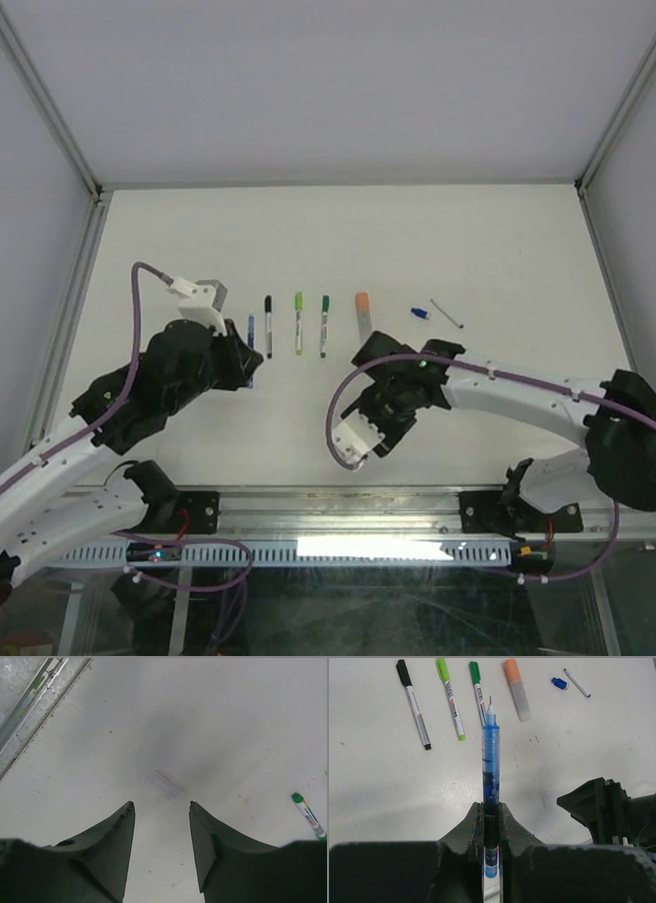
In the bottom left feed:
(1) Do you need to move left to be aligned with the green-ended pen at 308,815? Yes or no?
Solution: No
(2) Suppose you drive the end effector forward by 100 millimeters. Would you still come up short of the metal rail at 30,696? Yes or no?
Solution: No
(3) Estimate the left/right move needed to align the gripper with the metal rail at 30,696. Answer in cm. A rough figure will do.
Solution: left: 9
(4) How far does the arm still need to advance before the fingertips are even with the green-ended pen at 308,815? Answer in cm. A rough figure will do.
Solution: 4
